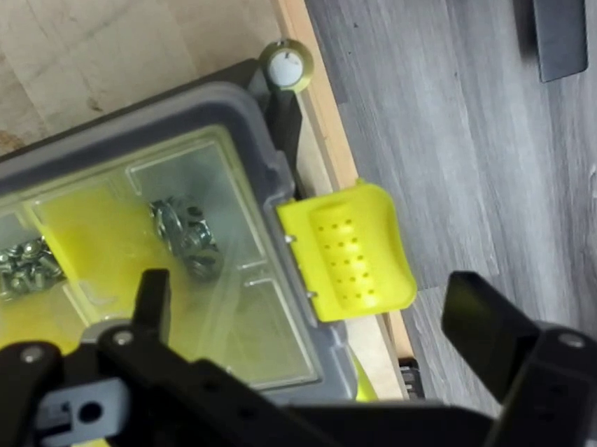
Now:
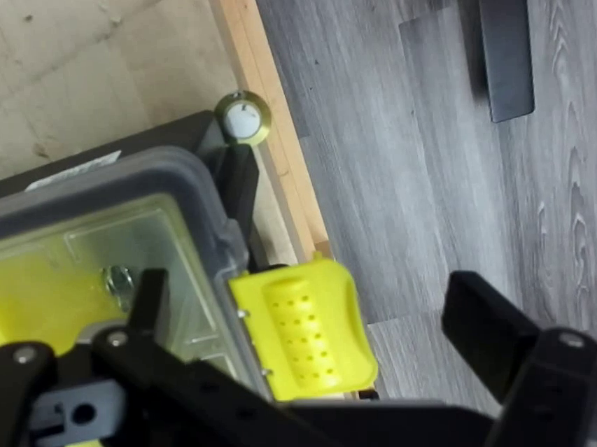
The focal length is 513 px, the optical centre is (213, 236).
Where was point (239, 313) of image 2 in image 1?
[286, 239]
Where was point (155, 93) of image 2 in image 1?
[201, 45]
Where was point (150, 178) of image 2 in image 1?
[204, 111]
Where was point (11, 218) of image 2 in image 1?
[80, 153]
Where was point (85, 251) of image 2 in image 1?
[144, 184]
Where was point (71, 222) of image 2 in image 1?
[132, 155]
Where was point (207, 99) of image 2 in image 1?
[251, 48]
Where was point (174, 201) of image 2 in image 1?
[227, 132]
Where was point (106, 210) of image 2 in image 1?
[165, 142]
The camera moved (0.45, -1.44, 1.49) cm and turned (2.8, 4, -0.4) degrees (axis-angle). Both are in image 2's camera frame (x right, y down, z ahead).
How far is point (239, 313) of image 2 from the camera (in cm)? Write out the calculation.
Match in image 1: (286, 239)
Lens distortion: small
Without the rotation = (286, 239) rotated by (-2.8, -4, 0.4) degrees = (250, 264)
Parallax in y = 264 - 313 = -49 px
Pixels from centre = 264 - 236 = 28 px
Depth = (focal length · move down - pixels from centre · move ahead) / parallax = (513 · (-1.44) - 28 · 1.49) / (-49) = (-738.72 - 41.72) / (-49) = -780.44 / (-49) = 15.9 cm
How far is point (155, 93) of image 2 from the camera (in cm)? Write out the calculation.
Match in image 1: (201, 45)
Lens distortion: small
Without the rotation = (201, 45) rotated by (-2.8, -4, 0.4) degrees = (167, 72)
Parallax in y = 72 - 93 = -21 px
Pixels from centre = 72 - 236 = -164 px
Depth = (focal length · move down - pixels from centre · move ahead) / parallax = (513 · (-1.44) - (-164) · 1.49) / (-21) = (-738.72 - (-244.36)) / (-21) = -494.36 / (-21) = 23.5 cm
